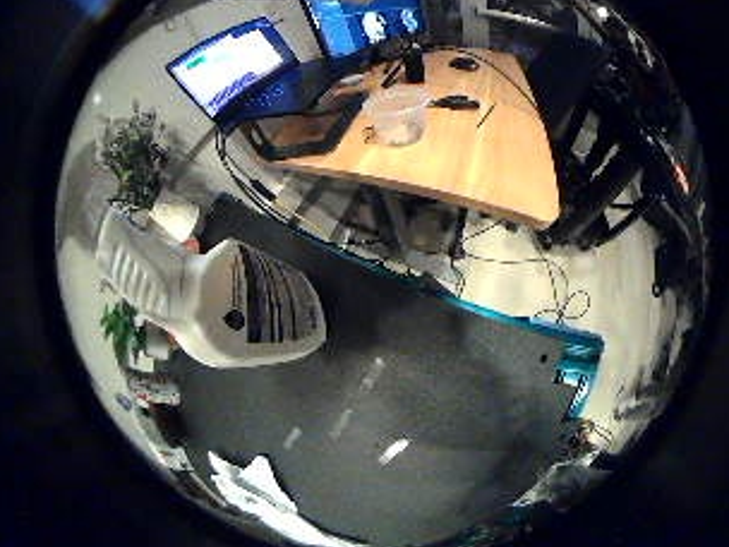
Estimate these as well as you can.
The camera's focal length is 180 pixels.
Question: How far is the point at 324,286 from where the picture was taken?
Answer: The camera is 8.9 inches from the point at 324,286.

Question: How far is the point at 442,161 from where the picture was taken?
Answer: The camera is 9.2 inches from the point at 442,161.

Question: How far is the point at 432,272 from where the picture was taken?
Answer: The camera is 36.0 inches from the point at 432,272.

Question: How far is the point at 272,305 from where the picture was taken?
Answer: The camera is 5.5 inches from the point at 272,305.

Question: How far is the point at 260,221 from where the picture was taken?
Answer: The camera is 12.2 inches from the point at 260,221.

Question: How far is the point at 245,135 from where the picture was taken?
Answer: The camera is 12.3 inches from the point at 245,135.

